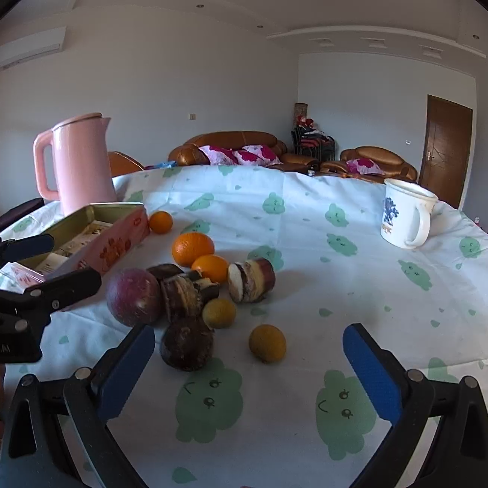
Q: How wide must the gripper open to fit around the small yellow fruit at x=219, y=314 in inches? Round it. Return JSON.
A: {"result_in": 1}
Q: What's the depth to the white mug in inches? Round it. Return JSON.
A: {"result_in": 11}
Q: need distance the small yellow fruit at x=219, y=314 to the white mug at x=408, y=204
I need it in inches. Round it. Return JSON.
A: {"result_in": 12}
